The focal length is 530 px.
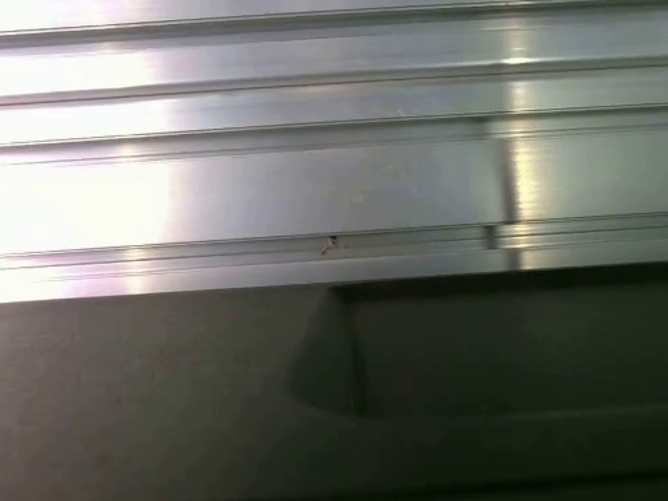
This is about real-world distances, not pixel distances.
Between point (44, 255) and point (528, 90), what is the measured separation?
0.19 meters

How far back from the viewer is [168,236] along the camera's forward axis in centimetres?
20.0

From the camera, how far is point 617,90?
194 millimetres

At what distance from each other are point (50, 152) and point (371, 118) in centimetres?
11.9

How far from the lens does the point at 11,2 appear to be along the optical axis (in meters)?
0.19

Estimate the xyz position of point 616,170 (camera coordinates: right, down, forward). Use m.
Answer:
(0.110, -0.031, 0.202)

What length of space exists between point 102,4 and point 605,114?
0.19 meters

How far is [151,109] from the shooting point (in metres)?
0.19

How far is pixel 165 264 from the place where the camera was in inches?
8.23

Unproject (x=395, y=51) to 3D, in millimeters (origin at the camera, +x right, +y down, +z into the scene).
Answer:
(22, -72, 191)

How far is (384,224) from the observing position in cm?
20.3

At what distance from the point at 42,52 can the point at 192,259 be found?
9.2 centimetres

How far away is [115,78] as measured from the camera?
19.3cm

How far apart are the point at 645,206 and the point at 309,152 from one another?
133 millimetres

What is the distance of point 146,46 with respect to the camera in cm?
19.3

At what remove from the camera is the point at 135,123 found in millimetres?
193

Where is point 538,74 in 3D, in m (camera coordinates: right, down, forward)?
(0.076, -0.066, 0.194)

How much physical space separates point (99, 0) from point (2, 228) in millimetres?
92
